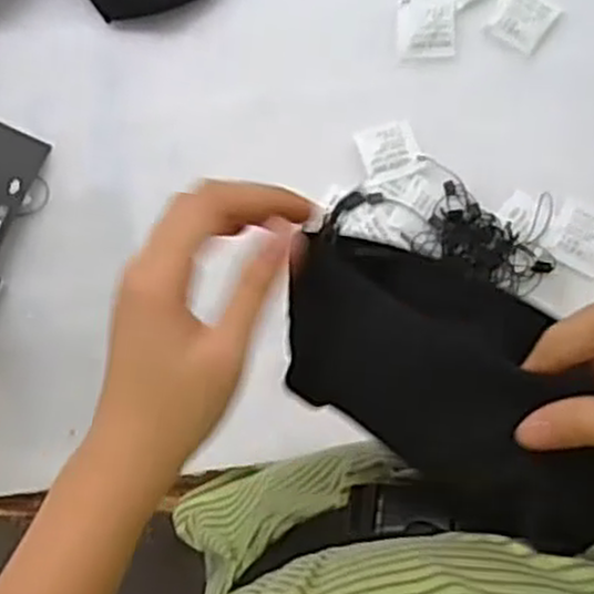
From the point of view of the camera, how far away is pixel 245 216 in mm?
356

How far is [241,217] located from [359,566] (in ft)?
0.496

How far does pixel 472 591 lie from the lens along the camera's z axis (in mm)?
306

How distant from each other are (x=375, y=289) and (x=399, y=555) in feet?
0.382

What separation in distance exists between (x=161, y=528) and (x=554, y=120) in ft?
1.217

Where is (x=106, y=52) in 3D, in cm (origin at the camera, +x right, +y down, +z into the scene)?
(-13.1, -17.0, 61.5)

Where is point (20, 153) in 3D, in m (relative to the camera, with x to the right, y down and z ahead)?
(-0.186, -0.097, 0.603)

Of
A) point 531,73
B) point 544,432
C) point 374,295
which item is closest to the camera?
point 544,432

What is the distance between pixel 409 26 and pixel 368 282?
0.264 m

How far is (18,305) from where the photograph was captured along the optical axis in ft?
1.979

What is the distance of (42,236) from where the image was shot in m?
0.605

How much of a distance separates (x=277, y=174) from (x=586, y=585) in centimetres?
36.5

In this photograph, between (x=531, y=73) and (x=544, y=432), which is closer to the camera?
(x=544, y=432)

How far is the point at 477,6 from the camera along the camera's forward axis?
0.572 m

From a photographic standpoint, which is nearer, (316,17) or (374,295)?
(374,295)

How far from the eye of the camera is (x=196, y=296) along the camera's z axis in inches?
13.86

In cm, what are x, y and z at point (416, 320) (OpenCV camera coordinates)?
(5.4, 1.1, 37.9)

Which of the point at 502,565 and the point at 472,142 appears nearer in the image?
the point at 502,565

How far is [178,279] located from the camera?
0.346 metres

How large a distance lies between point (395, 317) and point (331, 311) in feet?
0.103

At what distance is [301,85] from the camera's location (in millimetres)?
599

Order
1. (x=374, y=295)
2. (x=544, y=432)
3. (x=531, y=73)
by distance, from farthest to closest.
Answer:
(x=531, y=73) > (x=374, y=295) > (x=544, y=432)

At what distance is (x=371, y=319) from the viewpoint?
390mm
